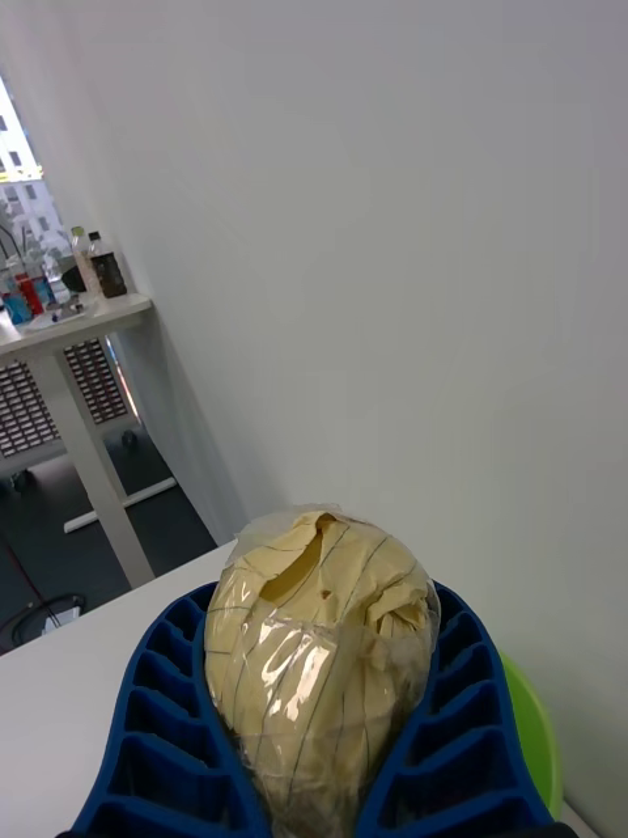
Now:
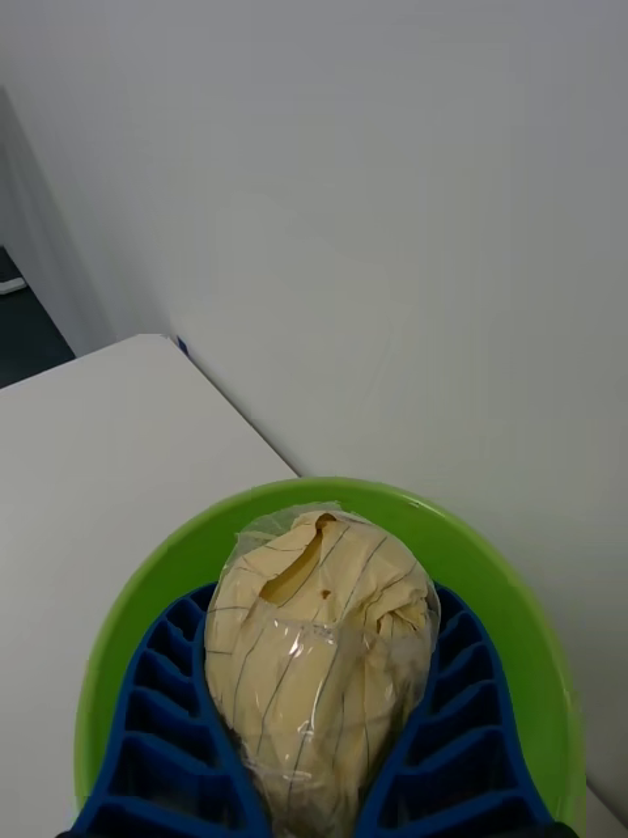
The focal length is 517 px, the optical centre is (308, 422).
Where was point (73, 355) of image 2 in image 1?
[216, 545]
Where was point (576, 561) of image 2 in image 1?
[608, 682]
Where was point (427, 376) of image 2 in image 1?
[474, 542]
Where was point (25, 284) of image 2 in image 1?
[175, 483]
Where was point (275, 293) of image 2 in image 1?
[368, 489]
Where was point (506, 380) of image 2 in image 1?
[519, 541]
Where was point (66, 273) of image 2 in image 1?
[212, 476]
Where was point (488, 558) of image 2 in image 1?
[504, 664]
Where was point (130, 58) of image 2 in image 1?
[264, 346]
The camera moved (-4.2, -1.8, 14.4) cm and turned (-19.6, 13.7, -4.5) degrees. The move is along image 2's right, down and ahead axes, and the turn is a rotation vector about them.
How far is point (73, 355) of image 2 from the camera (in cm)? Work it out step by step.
Same point in image 1: (216, 545)
Lens distortion: small
With the camera's turn undone = (216, 545) rotated by (19.6, -13.7, 4.5) degrees = (79, 354)
Shift in x = 79 - 73 = 6 px, too small to triangulate
Estimated depth ≈ 192.1 cm
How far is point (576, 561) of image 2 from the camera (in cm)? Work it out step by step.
Same point in image 1: (608, 682)
Lens distortion: small
With the camera's turn undone = (608, 682) rotated by (19.6, -13.7, 4.5) degrees = (429, 487)
Shift in x = 429 - 576 = -147 px
Pixels from centre = 429 - 308 = 121 px
Depth = (focal length × move right - pixels from centre × move ahead) / shift = (517 × (-4.2) - 121 × 14.4) / (-147) = (-2171.4 - 1742.4) / (-147) = -3913.8 / (-147) = 26.6 cm
